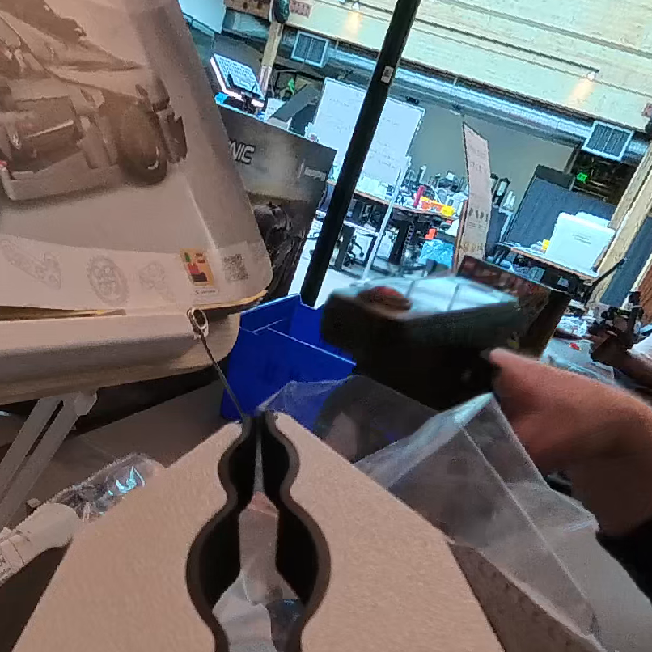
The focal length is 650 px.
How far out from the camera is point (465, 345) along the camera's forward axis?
32.4cm

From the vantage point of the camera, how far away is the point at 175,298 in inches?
11.08

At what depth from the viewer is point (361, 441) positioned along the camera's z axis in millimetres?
343

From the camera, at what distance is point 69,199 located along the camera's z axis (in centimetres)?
24.9

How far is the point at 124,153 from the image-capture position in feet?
0.95

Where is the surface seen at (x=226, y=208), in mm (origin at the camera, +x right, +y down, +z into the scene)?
(-48, -50, 326)

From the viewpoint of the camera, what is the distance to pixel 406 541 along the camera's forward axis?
0.304 feet

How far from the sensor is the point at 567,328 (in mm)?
2471

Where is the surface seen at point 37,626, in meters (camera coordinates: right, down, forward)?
(-0.036, 0.037, 0.071)

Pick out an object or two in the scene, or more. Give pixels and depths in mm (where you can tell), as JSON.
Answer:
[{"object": "clear plastic bag", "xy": [452, 469]}, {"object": "blue bin", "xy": [276, 352], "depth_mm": 614}]

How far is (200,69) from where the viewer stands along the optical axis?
33.6 cm
